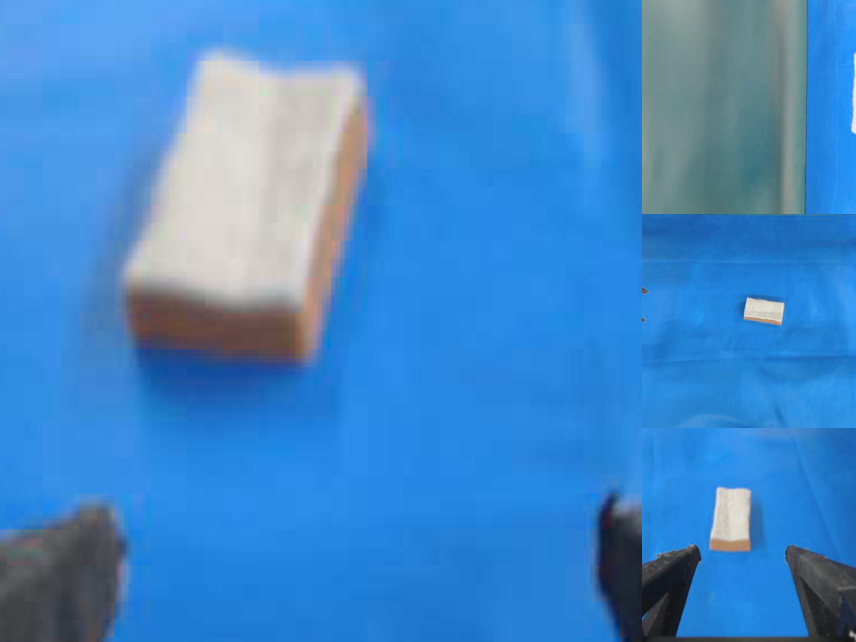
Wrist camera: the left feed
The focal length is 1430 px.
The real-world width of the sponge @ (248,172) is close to 7 centimetres.
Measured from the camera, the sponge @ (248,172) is 44 centimetres away.
